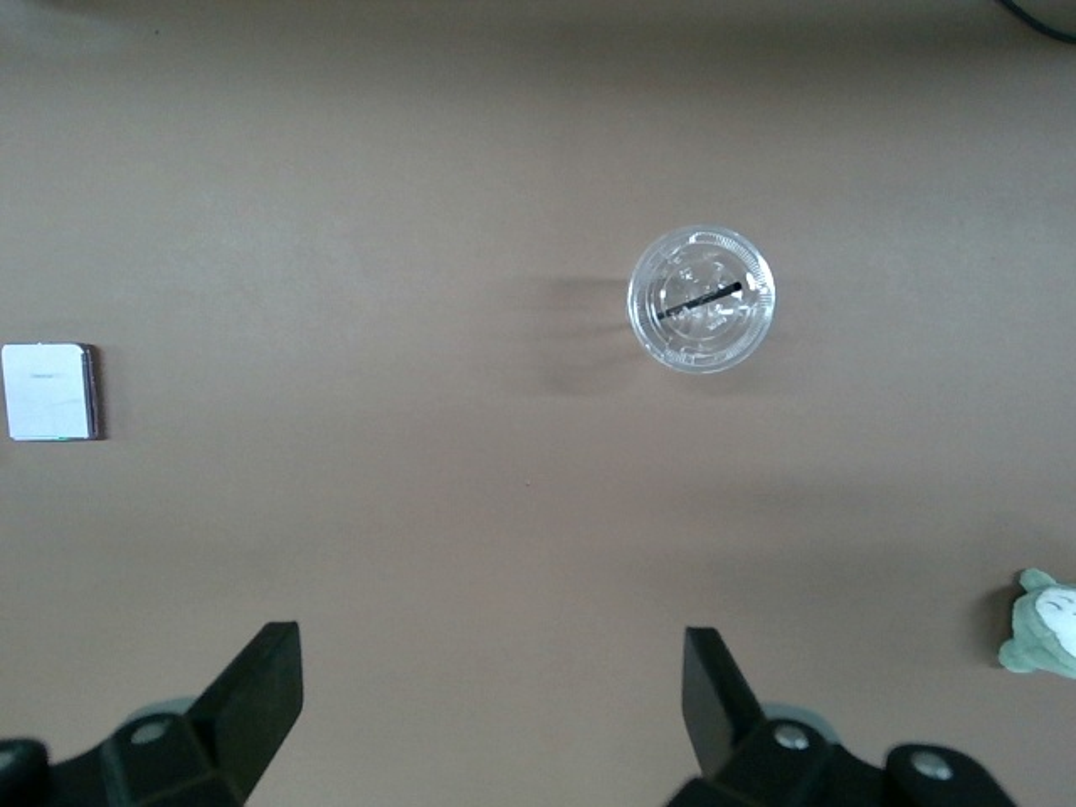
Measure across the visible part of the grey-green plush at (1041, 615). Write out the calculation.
Actual size ≈ 8.7 cm
Opposite edges: (1035, 672), (1047, 573)
Size in pixels = √((1047 − 1035)² + (672 − 573)²) = 100 px
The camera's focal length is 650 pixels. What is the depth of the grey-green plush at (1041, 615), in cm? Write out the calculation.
Distance from the camera = focal length × actual size ÷ size in pixels = 650 × 8.7 ÷ 100 = 56.5 cm
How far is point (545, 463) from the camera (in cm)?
58.9
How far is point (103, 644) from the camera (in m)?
0.610
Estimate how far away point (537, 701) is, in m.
0.610
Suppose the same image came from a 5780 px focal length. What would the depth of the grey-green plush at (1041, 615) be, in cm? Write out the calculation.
Distance from the camera = focal length × actual size ÷ size in pixels = 5780 × 8.7 ÷ 100 = 502.9 cm
